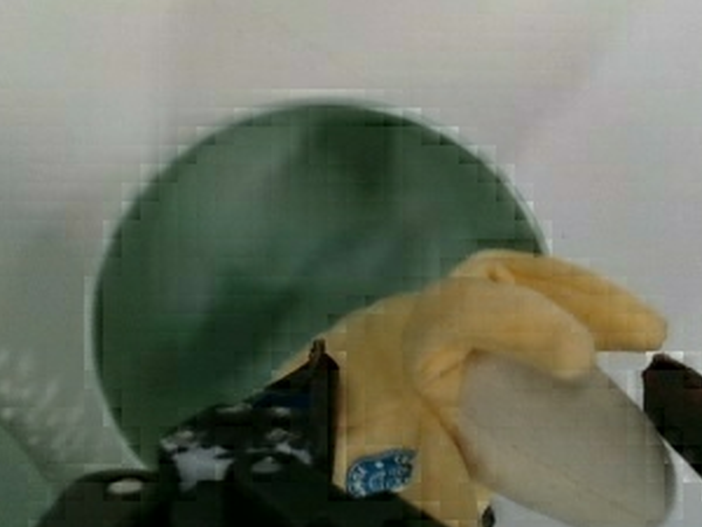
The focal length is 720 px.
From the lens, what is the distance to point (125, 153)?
0.877 feet

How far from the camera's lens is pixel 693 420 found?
151 mm

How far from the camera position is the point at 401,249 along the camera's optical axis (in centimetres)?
26.6

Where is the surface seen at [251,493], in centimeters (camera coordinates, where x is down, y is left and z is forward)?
(3.1, 1.3, 9.8)

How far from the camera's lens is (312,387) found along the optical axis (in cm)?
13.6

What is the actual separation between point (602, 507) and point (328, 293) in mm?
138

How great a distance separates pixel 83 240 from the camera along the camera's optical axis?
268 mm

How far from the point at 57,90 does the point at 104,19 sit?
3.1 centimetres

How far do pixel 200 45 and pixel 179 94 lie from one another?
20mm

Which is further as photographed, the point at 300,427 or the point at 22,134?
the point at 22,134

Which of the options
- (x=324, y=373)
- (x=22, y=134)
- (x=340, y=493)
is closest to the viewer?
(x=340, y=493)

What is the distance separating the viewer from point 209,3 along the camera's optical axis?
26.7 centimetres

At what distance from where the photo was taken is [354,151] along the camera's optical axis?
26.5cm

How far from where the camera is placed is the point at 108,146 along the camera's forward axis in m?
0.267

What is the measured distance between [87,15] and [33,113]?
4.1cm

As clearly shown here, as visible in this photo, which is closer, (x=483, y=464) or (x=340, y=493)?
(x=340, y=493)

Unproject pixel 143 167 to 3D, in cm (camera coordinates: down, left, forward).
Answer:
(-3.6, 7.7, 26.7)

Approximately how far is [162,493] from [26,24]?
0.224m

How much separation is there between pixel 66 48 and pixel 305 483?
0.727ft

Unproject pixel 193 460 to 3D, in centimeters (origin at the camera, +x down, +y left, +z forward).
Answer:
(2.9, 2.3, 10.7)

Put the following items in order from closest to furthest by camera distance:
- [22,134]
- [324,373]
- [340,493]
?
[340,493]
[324,373]
[22,134]

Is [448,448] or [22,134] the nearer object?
[448,448]

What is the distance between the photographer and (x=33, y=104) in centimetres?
26.5
